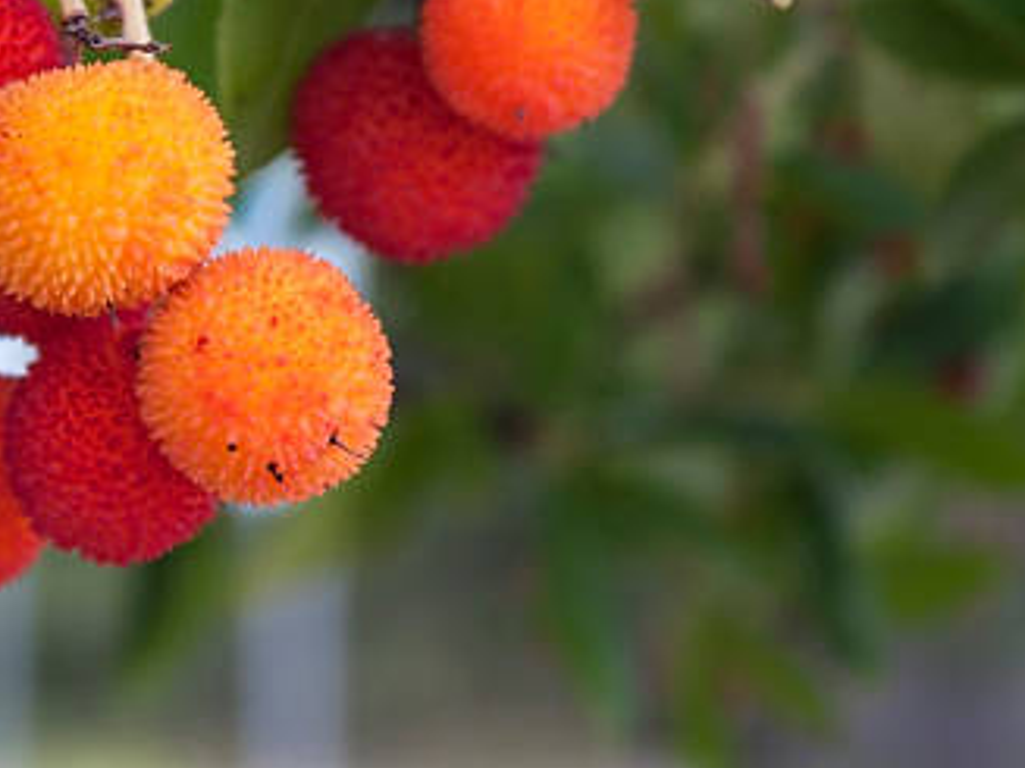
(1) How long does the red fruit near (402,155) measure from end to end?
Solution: 0.022 m.
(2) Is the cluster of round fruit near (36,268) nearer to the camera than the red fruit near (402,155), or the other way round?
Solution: The cluster of round fruit.
